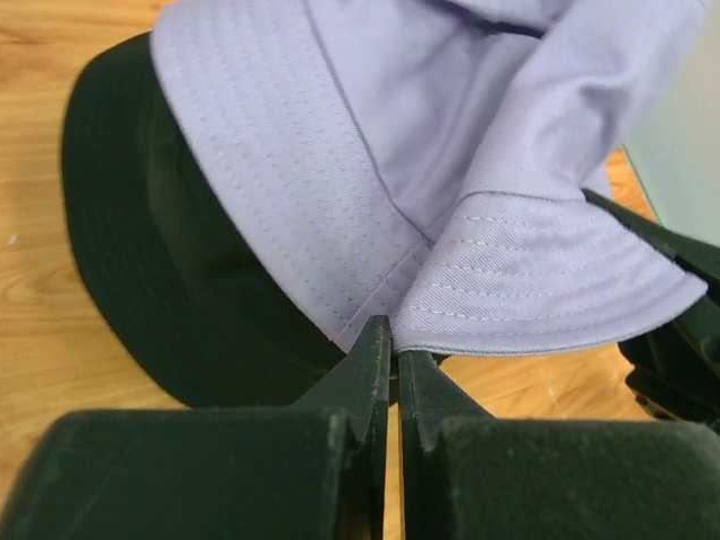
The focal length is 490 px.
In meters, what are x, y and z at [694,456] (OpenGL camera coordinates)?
(0.023, -0.013, -0.032)

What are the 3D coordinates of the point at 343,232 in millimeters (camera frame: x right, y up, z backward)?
(-5, 12, -162)

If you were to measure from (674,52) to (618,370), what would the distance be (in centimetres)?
43.9

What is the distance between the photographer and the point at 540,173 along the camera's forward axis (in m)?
0.134

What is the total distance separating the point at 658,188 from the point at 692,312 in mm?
648

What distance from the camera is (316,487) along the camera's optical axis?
3.3cm

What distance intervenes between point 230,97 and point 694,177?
0.703m

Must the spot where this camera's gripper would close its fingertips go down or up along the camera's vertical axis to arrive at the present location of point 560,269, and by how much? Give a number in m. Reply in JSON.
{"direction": "up", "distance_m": 0.020}

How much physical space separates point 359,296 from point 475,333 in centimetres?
4.7

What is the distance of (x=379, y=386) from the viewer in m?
0.095

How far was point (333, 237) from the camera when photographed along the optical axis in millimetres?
162

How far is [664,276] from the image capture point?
147 millimetres

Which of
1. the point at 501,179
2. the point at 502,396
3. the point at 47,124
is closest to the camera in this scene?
the point at 501,179

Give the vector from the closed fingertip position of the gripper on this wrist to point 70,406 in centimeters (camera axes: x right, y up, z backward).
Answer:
(-19.0, -6.5, -16.3)

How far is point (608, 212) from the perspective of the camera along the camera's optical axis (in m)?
0.170

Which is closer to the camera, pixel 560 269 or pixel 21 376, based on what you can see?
pixel 560 269

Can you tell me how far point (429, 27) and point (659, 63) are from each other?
77mm

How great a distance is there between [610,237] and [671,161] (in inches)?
25.53

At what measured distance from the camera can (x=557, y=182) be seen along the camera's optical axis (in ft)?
0.458

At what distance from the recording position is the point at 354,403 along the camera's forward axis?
0.085 meters

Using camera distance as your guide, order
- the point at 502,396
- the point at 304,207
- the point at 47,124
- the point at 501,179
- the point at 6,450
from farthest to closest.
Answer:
1. the point at 502,396
2. the point at 47,124
3. the point at 6,450
4. the point at 304,207
5. the point at 501,179

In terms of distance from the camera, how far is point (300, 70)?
169 mm

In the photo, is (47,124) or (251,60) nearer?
(251,60)

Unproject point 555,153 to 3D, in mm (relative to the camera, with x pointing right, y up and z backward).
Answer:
(57, 34, -138)

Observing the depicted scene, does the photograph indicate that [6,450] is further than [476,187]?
Yes

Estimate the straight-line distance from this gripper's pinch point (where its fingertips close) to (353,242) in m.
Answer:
0.034

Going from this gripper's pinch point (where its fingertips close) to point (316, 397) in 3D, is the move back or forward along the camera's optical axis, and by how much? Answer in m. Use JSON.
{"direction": "back", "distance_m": 0.061}
